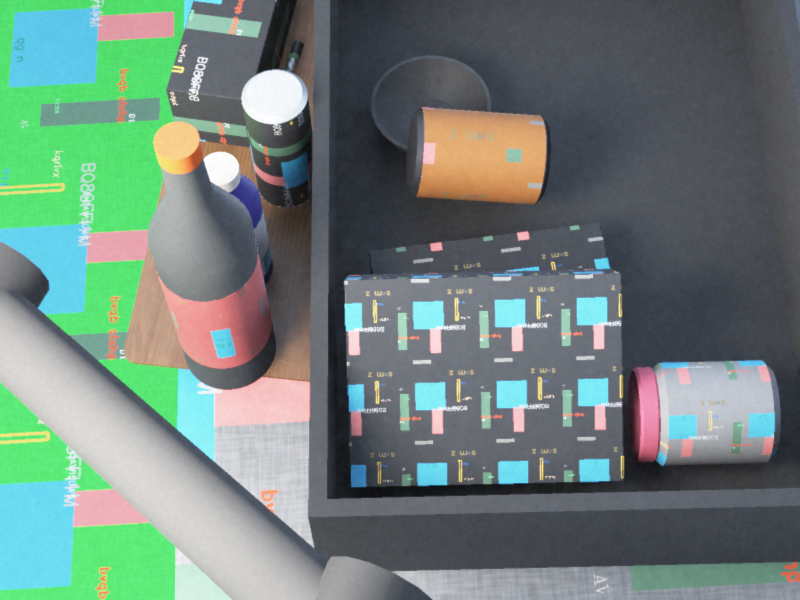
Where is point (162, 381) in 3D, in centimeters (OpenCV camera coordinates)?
(-31.6, 10.8, 205.0)

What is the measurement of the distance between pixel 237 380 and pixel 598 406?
29.4 cm

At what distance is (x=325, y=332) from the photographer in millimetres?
1144

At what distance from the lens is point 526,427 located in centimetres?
115.5

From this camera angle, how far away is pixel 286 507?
1209mm

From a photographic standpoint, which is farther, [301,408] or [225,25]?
[225,25]

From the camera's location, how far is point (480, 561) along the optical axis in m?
1.163

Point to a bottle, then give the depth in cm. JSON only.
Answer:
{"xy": [209, 268], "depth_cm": 108.9}

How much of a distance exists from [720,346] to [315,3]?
440 millimetres

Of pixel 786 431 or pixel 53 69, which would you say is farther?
pixel 53 69

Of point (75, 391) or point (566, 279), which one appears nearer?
point (75, 391)

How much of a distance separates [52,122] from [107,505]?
0.611 meters

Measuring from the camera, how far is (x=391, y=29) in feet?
4.679

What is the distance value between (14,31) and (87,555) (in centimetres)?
85.3

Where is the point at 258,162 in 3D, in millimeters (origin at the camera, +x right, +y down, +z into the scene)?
(-118, -115, 1286)

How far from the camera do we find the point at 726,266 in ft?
4.260

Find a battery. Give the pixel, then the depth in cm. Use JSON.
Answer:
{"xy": [294, 57], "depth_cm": 140.4}

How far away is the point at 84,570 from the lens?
1.927 meters

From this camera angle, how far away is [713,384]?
1.160m
